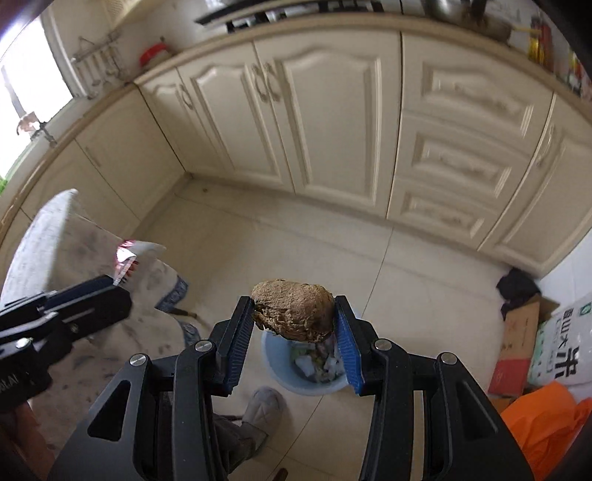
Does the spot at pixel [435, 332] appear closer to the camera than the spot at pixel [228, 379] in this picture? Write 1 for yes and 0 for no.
0
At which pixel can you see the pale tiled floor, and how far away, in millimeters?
[333, 251], 893 millimeters
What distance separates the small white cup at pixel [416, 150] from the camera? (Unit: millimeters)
not found
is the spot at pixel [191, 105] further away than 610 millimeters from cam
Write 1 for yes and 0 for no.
1
